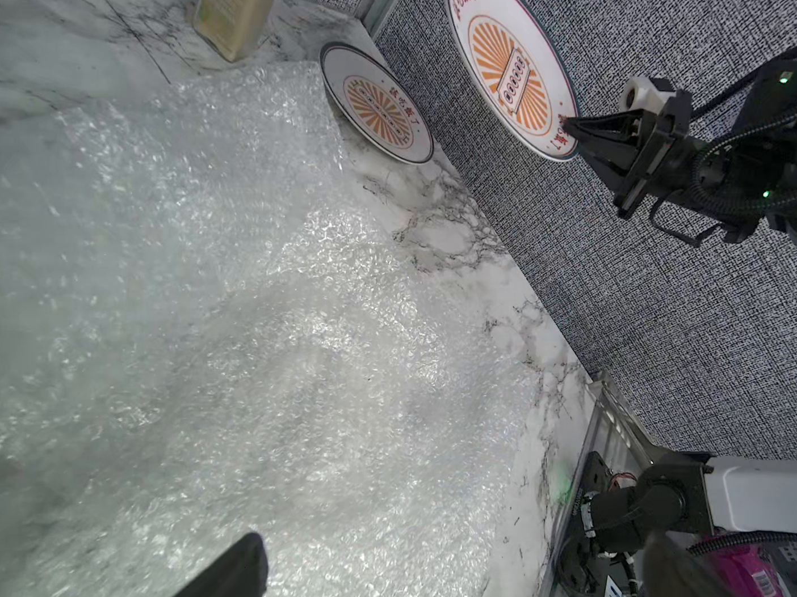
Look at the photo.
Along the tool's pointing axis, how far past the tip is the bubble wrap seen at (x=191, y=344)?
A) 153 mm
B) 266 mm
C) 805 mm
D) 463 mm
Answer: A
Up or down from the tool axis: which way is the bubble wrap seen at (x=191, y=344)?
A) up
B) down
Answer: B
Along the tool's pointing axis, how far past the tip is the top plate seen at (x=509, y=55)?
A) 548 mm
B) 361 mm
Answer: B
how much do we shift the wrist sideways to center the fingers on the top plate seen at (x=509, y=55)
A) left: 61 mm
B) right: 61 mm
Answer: B
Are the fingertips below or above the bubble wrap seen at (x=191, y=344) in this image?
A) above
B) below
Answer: B
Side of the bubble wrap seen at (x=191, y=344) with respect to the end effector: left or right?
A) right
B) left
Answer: B
